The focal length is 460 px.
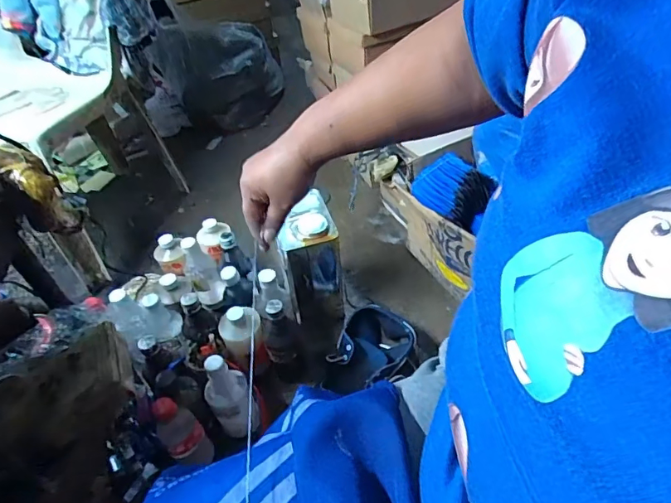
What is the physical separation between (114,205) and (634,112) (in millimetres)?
1340

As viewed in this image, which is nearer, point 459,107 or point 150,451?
point 459,107

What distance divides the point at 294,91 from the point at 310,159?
129.7cm

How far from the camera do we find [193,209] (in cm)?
126.4

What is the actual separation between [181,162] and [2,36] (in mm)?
516

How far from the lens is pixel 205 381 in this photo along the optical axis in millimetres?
739

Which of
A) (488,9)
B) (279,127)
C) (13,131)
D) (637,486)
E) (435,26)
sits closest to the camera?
(637,486)

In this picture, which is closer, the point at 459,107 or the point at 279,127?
the point at 459,107

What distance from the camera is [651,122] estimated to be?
155mm

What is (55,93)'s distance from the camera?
1.009 m

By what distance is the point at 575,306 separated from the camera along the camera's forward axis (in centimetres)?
15.0

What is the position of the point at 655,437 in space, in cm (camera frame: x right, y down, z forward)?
(8.7, 5.1, 12.7)

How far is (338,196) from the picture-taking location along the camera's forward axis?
1.235 m

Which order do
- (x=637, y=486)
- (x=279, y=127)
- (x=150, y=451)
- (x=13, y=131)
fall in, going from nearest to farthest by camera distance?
(x=637, y=486), (x=150, y=451), (x=13, y=131), (x=279, y=127)

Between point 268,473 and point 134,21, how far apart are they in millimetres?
943

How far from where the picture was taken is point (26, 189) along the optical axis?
1.457 feet

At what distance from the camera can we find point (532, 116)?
180 millimetres

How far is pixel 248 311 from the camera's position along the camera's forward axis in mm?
803

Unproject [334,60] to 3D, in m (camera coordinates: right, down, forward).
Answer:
(-0.003, -0.477, 1.150)

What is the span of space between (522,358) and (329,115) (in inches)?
12.50

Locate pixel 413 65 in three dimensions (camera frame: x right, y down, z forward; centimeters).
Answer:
(6.3, -15.1, 37.7)

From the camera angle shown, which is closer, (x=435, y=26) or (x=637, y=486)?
(x=637, y=486)

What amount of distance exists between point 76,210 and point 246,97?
44.51 inches
